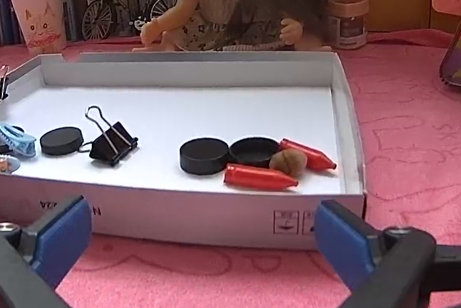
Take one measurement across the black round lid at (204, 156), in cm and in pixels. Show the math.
Actual size ~ 3.2 cm
Edge pixels: (179, 156), (228, 156)
Apparent size = 228 - 179 = 49 px
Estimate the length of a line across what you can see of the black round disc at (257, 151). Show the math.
Actual size ~ 3.0 cm
Edge pixels: (230, 148), (274, 153)
Apparent size = sqrt((274 - 230)**2 + (153 - 148)**2) = 44 px
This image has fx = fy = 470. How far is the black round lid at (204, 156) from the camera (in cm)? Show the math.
Distance = focal length * actual size / apparent size = 470 * 3.2 / 49 = 30.7 cm
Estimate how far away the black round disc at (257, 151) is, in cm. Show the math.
Distance = focal length * actual size / apparent size = 470 * 3.0 / 44 = 32.0 cm
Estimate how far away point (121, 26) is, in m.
0.64
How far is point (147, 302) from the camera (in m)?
0.20
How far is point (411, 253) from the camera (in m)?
0.08
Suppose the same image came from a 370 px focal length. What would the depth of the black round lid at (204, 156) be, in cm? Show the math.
Distance = focal length * actual size / apparent size = 370 * 3.2 / 49 = 24.2 cm
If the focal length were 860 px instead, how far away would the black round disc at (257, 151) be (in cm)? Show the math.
Distance = focal length * actual size / apparent size = 860 * 3.0 / 44 = 58.6 cm
